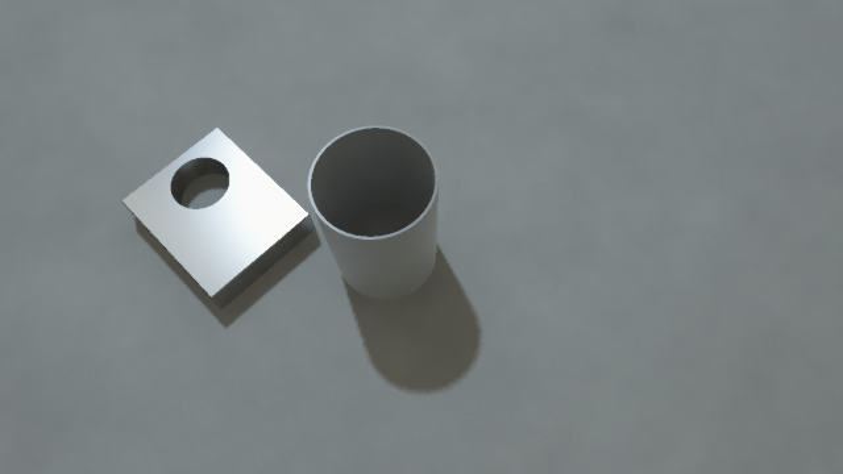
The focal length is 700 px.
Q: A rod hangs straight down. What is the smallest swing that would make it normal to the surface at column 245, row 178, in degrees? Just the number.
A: 0
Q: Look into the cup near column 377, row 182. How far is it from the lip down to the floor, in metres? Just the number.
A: 0.057
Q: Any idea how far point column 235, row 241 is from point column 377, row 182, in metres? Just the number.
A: 0.065
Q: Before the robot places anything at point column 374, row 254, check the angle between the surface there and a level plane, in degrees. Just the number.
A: 89
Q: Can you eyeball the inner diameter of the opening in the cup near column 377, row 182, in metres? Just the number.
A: 0.044
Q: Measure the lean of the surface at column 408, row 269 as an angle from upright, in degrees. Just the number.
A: 2
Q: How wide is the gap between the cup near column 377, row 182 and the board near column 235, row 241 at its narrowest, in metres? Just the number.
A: 0.012
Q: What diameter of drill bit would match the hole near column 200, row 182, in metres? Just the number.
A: 0.026
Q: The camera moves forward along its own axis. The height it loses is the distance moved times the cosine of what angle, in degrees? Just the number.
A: 25
